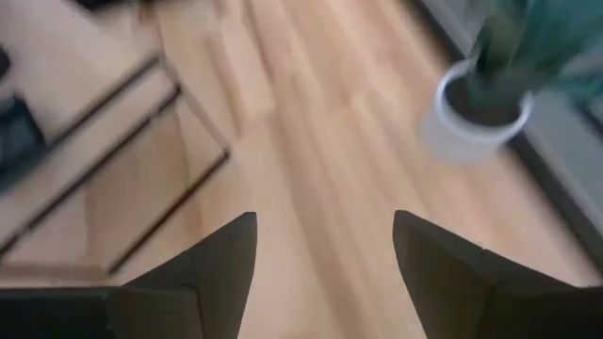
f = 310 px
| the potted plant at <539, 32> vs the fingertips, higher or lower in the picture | higher |
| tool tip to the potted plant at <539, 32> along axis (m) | 0.179 |
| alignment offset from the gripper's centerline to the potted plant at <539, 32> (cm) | 18.7 to the right, then 7.6 up |
